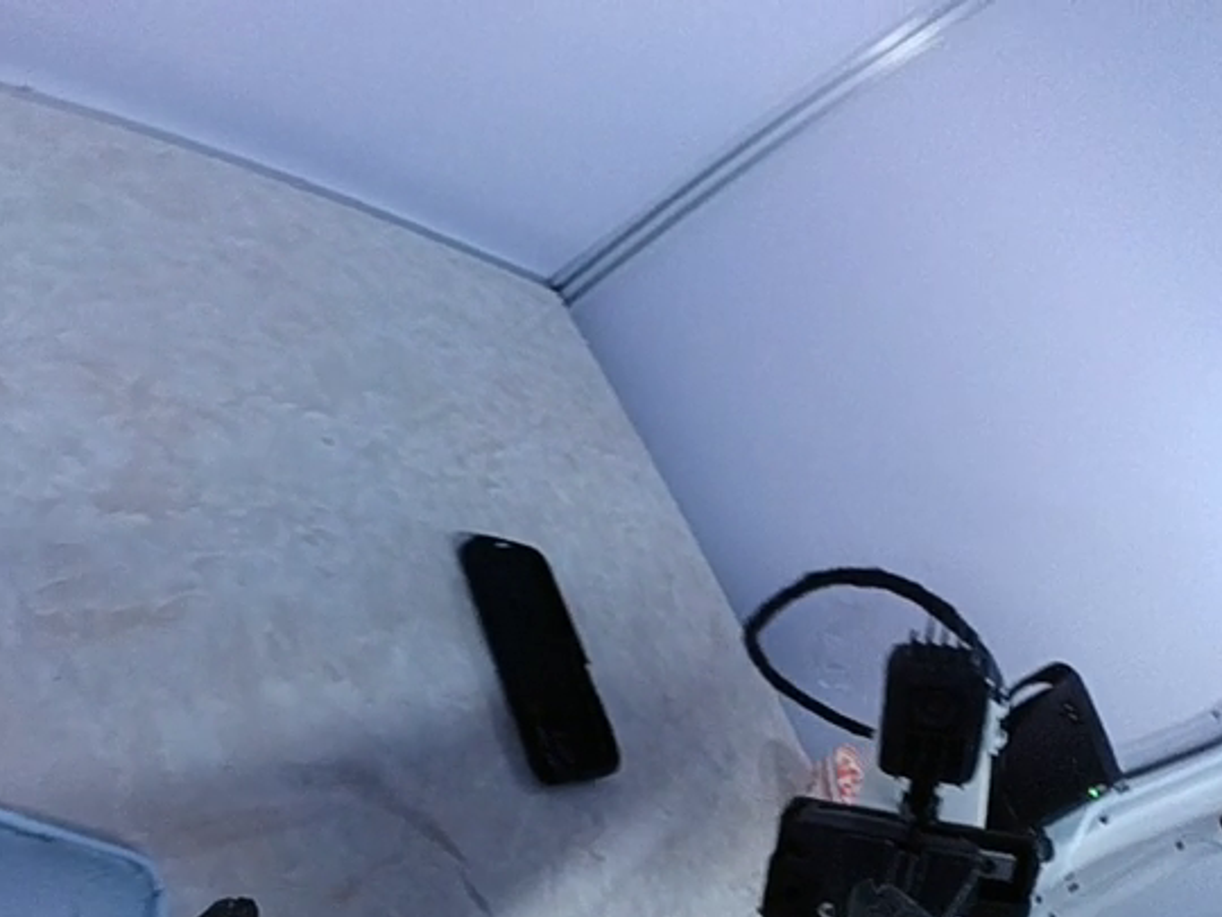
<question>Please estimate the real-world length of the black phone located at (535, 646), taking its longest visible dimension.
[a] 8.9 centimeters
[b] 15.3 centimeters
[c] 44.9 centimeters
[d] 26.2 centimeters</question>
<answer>[b] 15.3 centimeters</answer>
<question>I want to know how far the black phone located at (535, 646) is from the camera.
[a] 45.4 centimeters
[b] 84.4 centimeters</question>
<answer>[a] 45.4 centimeters</answer>
